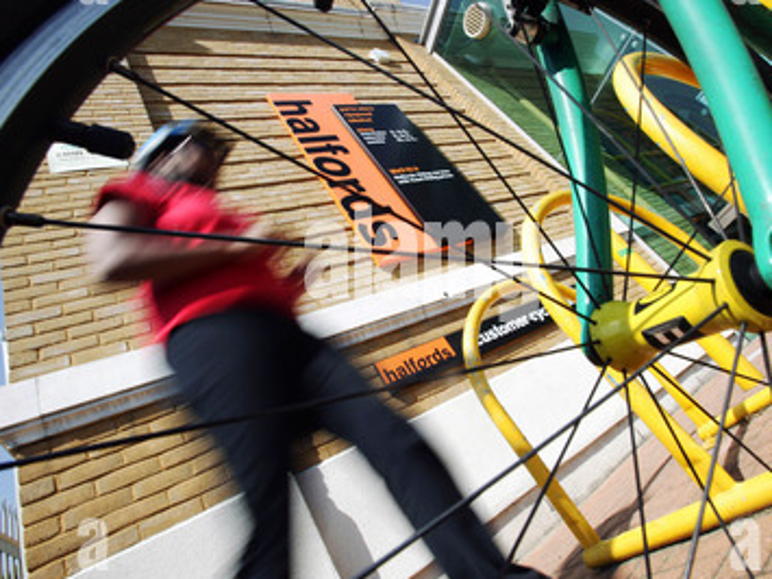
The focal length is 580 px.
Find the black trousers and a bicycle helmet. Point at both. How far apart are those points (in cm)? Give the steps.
Black trousers: pixel (264, 440), depth ≈ 124.8 cm
Bicycle helmet: pixel (177, 140), depth ≈ 162.9 cm
Offset in the image plane ≈ 82.2 cm
Depth offset = 162.9 - 124.8 = 38.1 cm
Straight-line distance = √(offset in the image plane² + depth offset²) = √(82.2² + 38.1²) = 90.6 cm
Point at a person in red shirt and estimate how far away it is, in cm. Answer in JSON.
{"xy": [266, 362], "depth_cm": 131.7}
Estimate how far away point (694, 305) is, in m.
1.299
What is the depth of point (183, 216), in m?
1.494
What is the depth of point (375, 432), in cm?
133.4
